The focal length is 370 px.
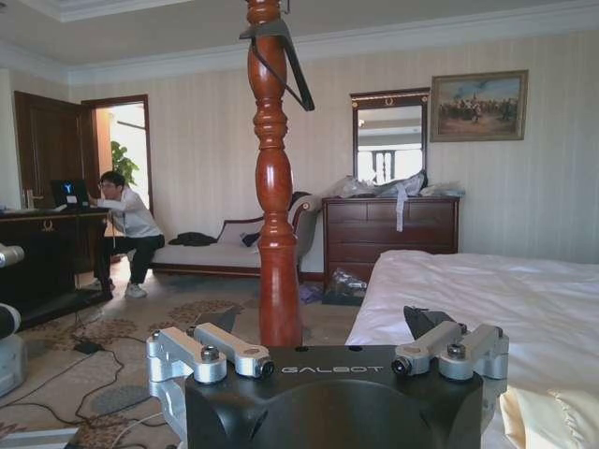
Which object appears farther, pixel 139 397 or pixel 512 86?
pixel 512 86

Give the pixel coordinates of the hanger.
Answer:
[280, 51]

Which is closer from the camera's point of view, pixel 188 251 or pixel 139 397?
pixel 139 397

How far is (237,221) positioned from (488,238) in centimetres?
255.5

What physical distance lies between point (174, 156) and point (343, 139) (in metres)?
1.97

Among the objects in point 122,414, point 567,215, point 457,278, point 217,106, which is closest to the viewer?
point 457,278

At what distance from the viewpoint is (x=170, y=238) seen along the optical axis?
14.327 ft

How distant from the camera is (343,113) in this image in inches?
146.73

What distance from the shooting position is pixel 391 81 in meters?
3.58

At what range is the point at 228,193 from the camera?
4125mm

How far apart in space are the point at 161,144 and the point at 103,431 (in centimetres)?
347.2

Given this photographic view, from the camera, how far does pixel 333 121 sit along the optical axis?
3758mm

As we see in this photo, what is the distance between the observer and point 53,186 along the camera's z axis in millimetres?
3047

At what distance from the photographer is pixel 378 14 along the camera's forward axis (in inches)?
128.33

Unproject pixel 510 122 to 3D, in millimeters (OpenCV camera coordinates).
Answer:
(1914, -985, 3350)

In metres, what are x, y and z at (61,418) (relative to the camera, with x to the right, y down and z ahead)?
(-1.004, 0.792, 1.528)

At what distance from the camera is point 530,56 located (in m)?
3.26

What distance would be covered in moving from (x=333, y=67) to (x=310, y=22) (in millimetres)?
486
